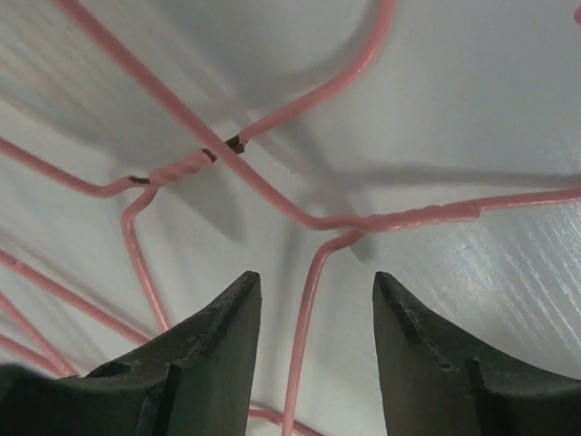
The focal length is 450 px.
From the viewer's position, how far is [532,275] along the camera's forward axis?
147mm

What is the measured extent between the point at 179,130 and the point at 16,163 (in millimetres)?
58

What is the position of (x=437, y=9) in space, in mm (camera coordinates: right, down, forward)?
(35, -50, 107)

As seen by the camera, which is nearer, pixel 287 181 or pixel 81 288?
pixel 287 181

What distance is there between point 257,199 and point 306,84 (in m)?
0.040

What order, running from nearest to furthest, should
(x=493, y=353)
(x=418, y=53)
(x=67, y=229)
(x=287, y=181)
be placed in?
(x=493, y=353) → (x=418, y=53) → (x=287, y=181) → (x=67, y=229)

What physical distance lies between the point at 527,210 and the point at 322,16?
83 mm

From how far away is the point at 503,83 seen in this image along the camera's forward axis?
0.373 ft

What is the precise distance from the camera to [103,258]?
0.556 ft

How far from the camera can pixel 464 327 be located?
16.4 cm

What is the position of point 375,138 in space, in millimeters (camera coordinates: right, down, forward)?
(24, -23, 128)

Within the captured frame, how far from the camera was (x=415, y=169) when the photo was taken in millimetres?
131

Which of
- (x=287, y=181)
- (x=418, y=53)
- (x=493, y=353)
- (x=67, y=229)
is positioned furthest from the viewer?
(x=67, y=229)

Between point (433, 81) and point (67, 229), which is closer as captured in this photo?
point (433, 81)

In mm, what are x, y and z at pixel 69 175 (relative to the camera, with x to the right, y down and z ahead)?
(-70, -13, 149)

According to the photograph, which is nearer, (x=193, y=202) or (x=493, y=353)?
(x=493, y=353)

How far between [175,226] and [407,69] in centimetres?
9.0

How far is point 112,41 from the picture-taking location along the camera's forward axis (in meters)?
0.121

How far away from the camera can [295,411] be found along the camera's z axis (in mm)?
209

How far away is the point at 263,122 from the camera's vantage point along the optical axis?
0.127 m

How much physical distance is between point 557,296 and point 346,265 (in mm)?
74

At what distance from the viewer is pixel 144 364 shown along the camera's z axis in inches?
3.02

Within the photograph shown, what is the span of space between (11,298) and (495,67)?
0.642ft
